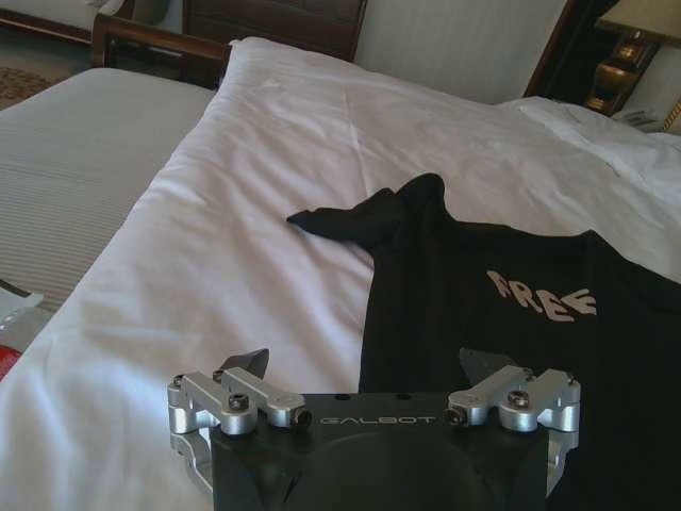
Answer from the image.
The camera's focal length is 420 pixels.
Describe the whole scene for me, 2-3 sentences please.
A gripper is positioned over a bed with white bedding, where a black garment with light lettering is laid out. A lower padded surface with a wooden frame sits to the left of the bed. A lamp stands in the upper right, near a pale wall and dark wood.
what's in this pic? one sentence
A robot gripper is held over a black top with light lettering that is spread on a white bed.
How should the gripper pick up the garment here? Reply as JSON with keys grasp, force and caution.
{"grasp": "pinch a raised fold or an edge of the fabric", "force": "light but firm enough to stop slipping", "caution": "avoid catching the bedding underneath"}
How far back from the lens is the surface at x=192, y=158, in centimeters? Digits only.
60.4
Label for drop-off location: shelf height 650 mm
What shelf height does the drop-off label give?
The label gives a shelf height of 650 mm.
